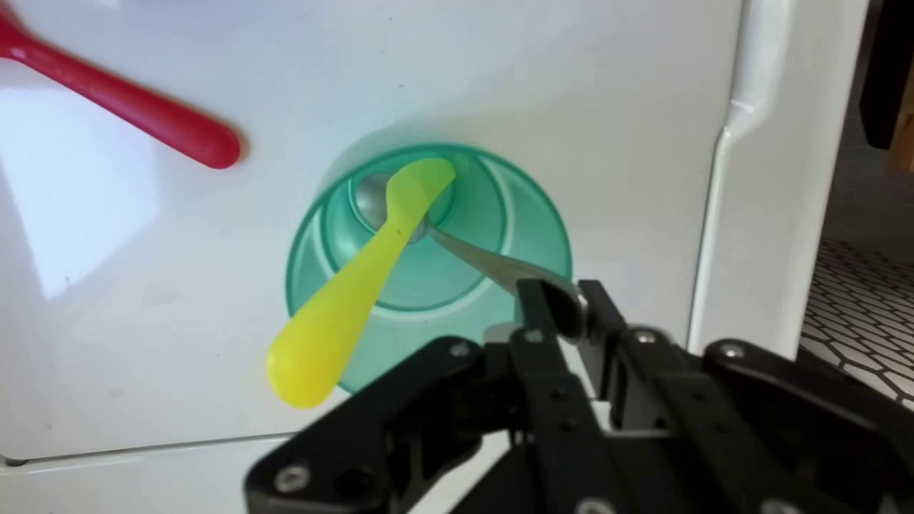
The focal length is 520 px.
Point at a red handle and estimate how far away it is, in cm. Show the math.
Location: (195, 134)
Opposite edges: (119, 116), (135, 85)
Size in the image = sqrt((135 - 119)^2 + (116 - 85)^2) = 35 px
Actual size ≈ 1.6 cm
Depth = focal length * actual size / size in the image = 520 * 1.6 / 35 = 23.8 cm
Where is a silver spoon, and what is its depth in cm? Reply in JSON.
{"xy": [503, 268], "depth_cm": 18.3}
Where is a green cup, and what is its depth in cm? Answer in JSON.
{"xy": [439, 300], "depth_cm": 30.1}
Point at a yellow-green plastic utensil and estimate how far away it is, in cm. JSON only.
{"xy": [315, 341], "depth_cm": 14.0}
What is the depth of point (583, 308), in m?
0.155
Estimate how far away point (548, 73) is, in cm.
28.0
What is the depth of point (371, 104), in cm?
27.0
